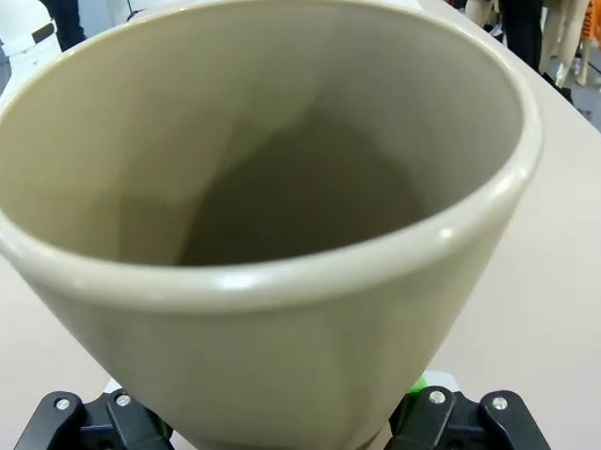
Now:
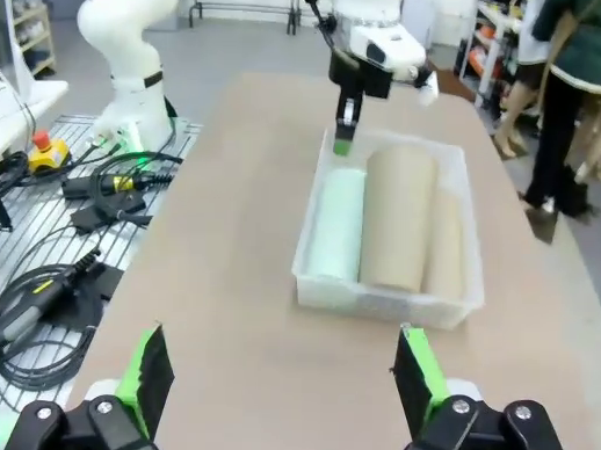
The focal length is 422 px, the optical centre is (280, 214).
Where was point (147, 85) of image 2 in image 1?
[37, 40]
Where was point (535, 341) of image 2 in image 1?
[574, 161]
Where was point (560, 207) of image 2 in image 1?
hidden
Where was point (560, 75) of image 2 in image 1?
out of view
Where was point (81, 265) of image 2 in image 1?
out of view
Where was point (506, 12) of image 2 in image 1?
out of view
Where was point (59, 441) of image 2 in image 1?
on the gripper
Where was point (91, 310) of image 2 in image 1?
out of view
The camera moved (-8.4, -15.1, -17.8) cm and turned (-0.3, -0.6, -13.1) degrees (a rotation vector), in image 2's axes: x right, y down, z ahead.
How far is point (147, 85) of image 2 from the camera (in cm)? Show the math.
Same point in image 1: (37, 40)
Lens distortion: too large to triangulate
Depth by eye ≈ 83.0 cm
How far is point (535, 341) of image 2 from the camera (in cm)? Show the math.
Same point in image 1: (574, 161)
Lens distortion: too large to triangulate
Depth by eye ≈ 45.1 cm
